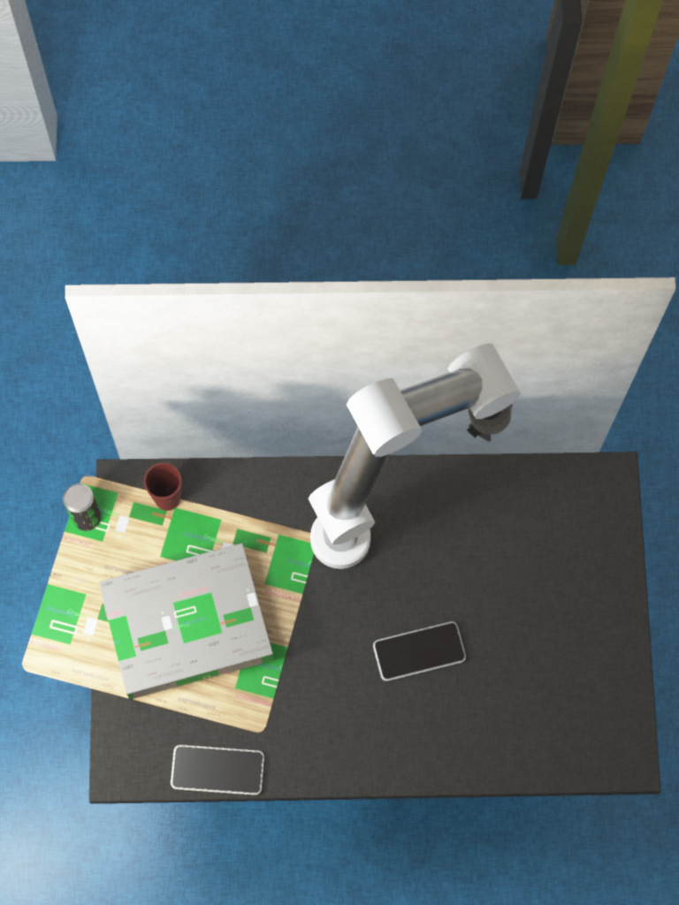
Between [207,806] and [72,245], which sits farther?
[72,245]

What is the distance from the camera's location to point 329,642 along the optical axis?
3.359m

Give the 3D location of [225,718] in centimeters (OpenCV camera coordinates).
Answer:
(-20.0, 47.0, 331.4)

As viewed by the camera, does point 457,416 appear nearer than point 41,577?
Yes

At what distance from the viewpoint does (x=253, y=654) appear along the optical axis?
10.799ft

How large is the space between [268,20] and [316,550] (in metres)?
1.643

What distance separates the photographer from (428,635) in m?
3.356

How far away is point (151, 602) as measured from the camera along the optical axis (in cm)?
331.8

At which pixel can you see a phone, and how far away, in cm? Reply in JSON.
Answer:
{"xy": [419, 651], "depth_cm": 334.7}

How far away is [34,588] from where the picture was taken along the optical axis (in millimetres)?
4058

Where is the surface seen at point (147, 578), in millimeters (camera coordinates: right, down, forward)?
(-341, 223, 3331)

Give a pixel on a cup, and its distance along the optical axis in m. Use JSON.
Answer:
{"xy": [164, 485], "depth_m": 3.427}

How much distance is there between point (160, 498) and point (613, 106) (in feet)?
3.754

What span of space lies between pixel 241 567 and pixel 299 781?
389 mm

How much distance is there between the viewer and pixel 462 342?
11.044 ft

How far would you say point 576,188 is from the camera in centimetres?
396.3

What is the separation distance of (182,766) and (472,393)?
2.906 feet

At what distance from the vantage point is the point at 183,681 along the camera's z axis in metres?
3.304

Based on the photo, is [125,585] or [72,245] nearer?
[125,585]
